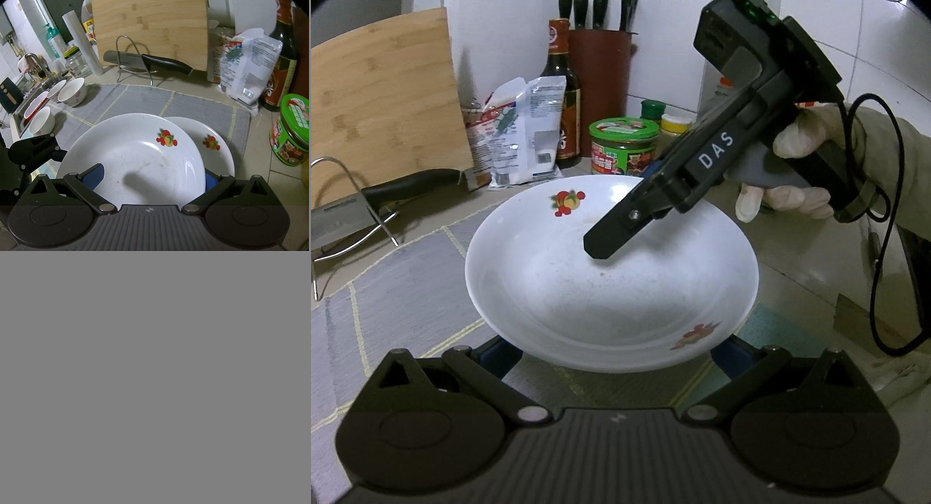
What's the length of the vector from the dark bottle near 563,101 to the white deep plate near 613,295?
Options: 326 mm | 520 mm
326 mm
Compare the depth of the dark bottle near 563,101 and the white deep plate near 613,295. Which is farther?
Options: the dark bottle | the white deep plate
the dark bottle
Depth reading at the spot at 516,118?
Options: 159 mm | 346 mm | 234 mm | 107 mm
346 mm
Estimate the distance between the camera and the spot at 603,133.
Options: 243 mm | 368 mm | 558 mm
368 mm
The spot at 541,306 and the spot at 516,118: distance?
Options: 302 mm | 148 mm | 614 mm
302 mm
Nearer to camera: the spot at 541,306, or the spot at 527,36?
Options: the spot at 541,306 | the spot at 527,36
the spot at 541,306
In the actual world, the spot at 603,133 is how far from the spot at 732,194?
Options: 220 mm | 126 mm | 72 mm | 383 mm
220 mm
